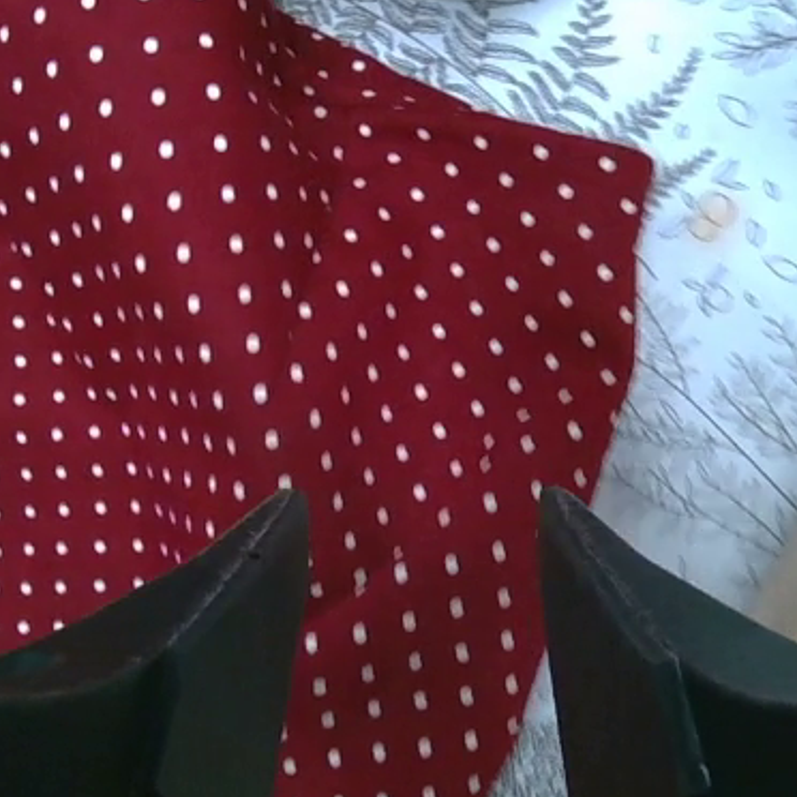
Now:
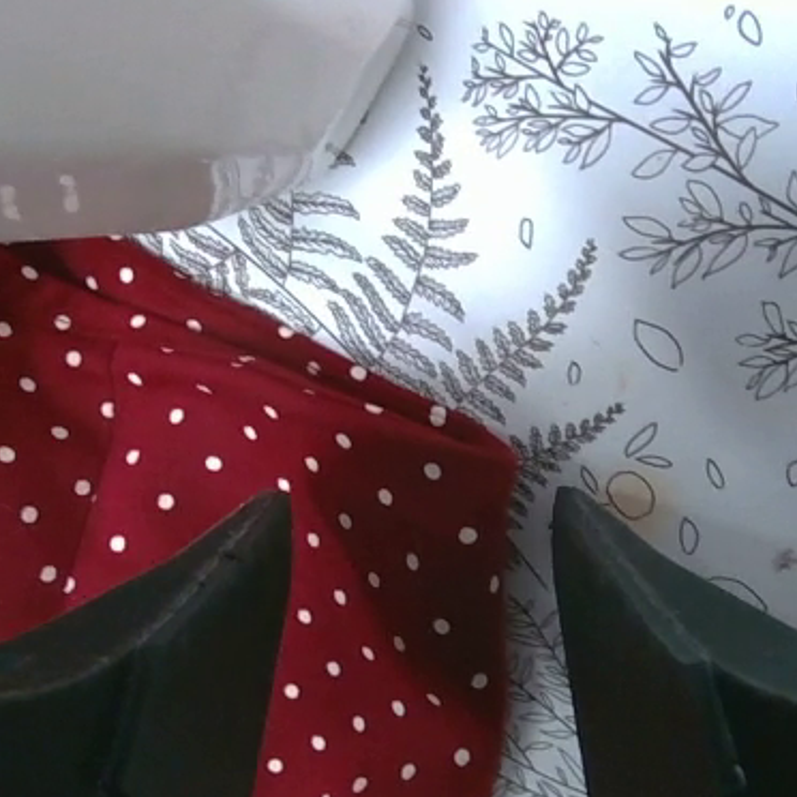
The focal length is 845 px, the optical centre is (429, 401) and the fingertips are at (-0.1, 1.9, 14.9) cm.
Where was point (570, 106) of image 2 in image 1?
out of view
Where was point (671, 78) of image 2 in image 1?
out of view
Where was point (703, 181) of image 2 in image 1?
[766, 12]
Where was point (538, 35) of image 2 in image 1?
out of view
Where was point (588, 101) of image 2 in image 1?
out of view
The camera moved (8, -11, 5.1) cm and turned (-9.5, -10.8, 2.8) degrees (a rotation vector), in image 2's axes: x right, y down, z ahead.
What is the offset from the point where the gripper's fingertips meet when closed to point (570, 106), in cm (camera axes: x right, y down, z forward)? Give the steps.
In image 1: out of view, so can't triangulate
Depth ≈ 13.9 cm
Right of the camera = (x - centre x) × depth / focal length = (570 - 429) × 13.9 / 845 = 2.3 cm
Down from the camera = (y - centre y) × depth / focal length = (106 - 401) × 13.9 / 845 = -4.9 cm
From the fingertips = (right, down, depth) - fingertips = (2.3, -4.9, 13.9) - (-0.1, 1.9, 14.9) = (2.4, -6.8, -1.0) cm
Between the fingers? no
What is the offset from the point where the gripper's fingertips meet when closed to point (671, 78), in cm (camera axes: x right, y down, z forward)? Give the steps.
In image 1: out of view, so can't triangulate
Depth ≈ 13.2 cm
Right of the camera = (x - centre x) × depth / focal length = (671 - 429) × 13.2 / 845 = 3.8 cm
Down from the camera = (y - centre y) × depth / focal length = (78 - 401) × 13.2 / 845 = -5.0 cm
From the fingertips = (right, down, depth) - fingertips = (3.8, -5.0, 13.2) - (-0.1, 1.9, 14.9) = (3.9, -6.9, -1.7) cm
Between the fingers? no
